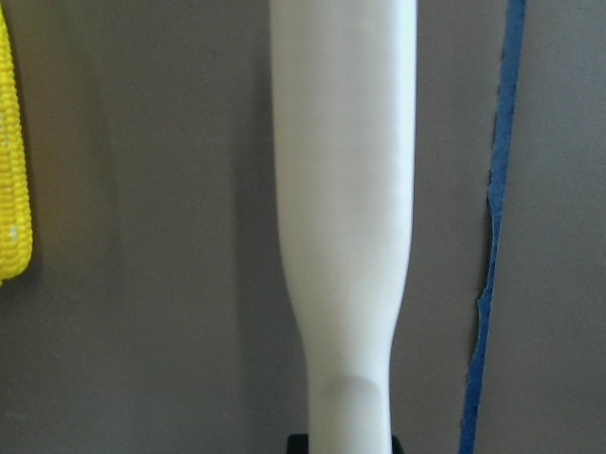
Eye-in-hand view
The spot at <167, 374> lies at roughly 284 millimeters from the camera.
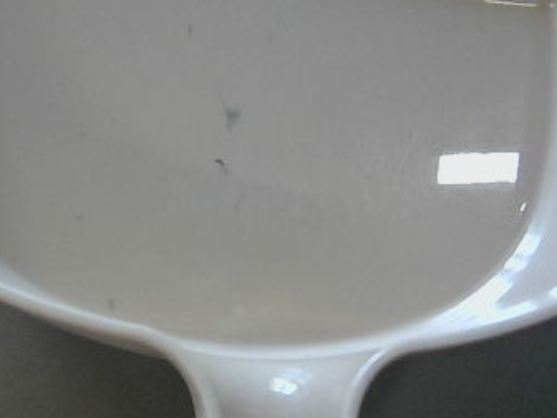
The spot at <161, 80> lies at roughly 247 millimeters from the camera.
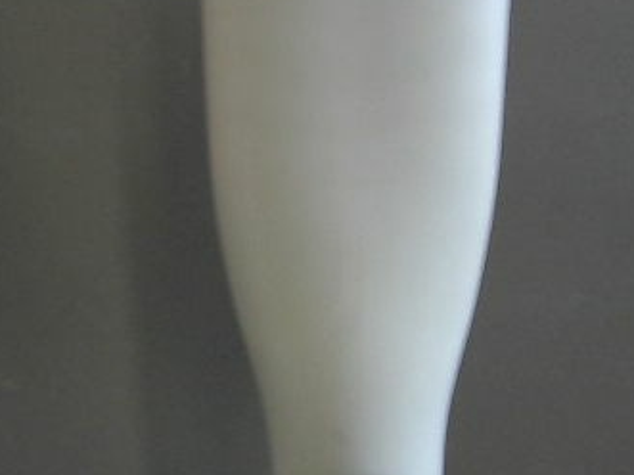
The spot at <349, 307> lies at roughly 134 millimeters from the camera.
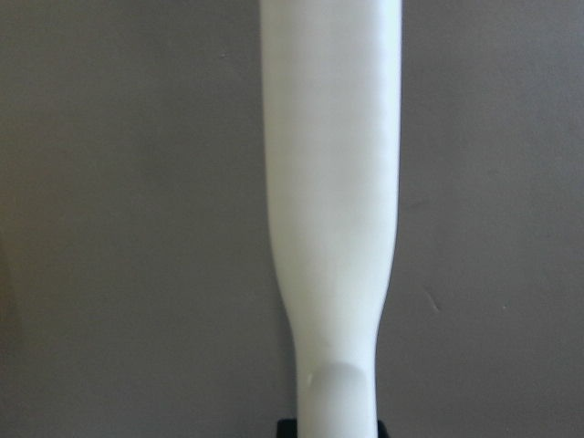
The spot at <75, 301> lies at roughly 306 millimeters from the camera.
